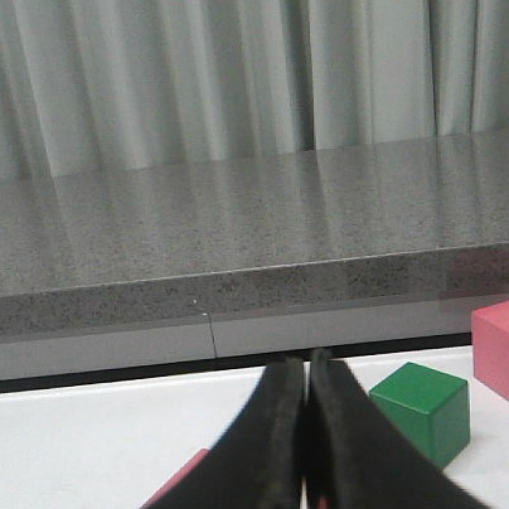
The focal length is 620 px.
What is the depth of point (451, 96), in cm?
112.4
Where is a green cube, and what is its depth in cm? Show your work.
Position in the image: (425, 400)
Edge pixels: (398, 369), (468, 442)
Size in the image = sqrt((468 - 398)^2 + (442 - 369)^2) = 101 px
Actual size ≈ 6.9 cm
Depth = focal length * actual size / size in the image = 620 * 6.9 / 101 = 42.4 cm
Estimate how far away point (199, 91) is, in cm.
112.8
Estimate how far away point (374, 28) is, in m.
1.081
